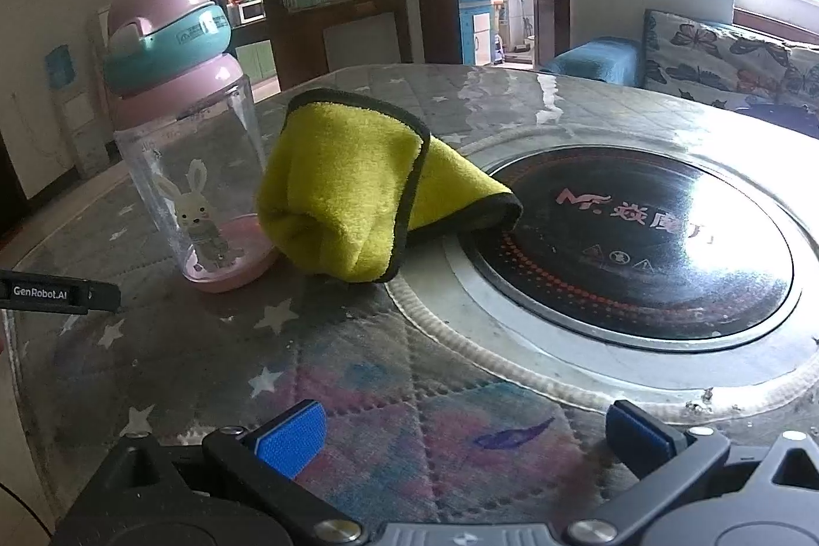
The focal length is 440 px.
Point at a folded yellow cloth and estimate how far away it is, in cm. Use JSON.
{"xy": [348, 193], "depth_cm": 19.2}
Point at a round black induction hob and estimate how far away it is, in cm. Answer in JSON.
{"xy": [635, 239], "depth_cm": 27.1}
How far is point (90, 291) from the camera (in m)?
0.214
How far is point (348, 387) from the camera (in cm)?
19.3
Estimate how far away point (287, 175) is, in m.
0.213
